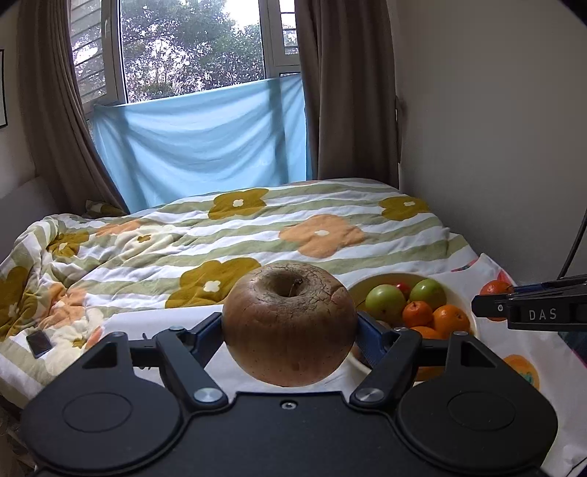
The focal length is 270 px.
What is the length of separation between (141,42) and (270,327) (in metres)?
1.834

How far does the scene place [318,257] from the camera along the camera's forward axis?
845mm

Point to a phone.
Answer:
(38, 343)

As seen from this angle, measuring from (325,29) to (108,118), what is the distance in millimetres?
1340

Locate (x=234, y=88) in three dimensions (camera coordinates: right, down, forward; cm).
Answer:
(-31.1, -94.9, 133.4)

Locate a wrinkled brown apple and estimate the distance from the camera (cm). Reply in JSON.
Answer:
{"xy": [289, 323], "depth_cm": 11.5}

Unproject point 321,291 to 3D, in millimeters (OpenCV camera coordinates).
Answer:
(16, 18, 129)

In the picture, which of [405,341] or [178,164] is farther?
[178,164]

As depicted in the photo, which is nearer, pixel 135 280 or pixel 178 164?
pixel 135 280

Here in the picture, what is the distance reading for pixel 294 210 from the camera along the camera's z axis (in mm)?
1122

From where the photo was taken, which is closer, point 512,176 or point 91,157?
point 512,176

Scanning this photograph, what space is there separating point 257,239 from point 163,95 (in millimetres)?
1133

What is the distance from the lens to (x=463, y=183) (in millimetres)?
951

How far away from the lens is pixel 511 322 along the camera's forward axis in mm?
123

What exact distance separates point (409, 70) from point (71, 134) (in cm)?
191.3

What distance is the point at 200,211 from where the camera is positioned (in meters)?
1.223

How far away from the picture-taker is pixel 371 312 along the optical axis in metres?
0.344

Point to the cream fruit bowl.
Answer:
[371,284]

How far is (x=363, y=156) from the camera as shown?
1483 mm

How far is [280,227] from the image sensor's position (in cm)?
102.1
